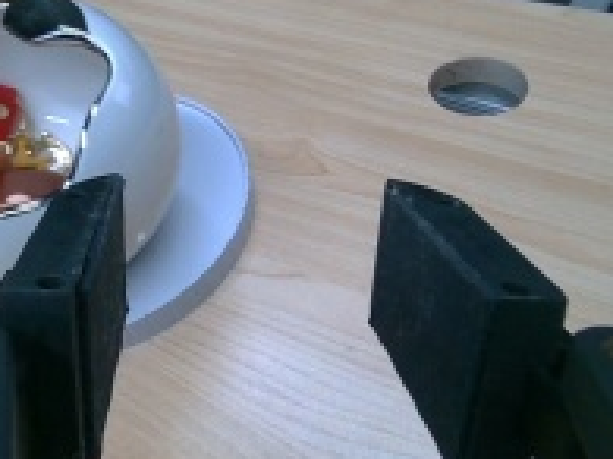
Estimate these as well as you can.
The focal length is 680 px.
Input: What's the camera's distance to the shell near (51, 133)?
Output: Estimated at 32.4 centimeters.
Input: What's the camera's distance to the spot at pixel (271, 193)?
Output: Estimated at 33.9 centimeters.
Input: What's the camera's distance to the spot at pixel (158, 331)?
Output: Estimated at 28.8 centimeters.
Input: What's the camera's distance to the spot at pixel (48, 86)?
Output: Estimated at 31.8 centimeters.
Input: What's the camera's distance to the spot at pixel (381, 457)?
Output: Estimated at 25.1 centimeters.
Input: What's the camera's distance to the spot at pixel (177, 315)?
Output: Estimated at 29.0 centimeters.
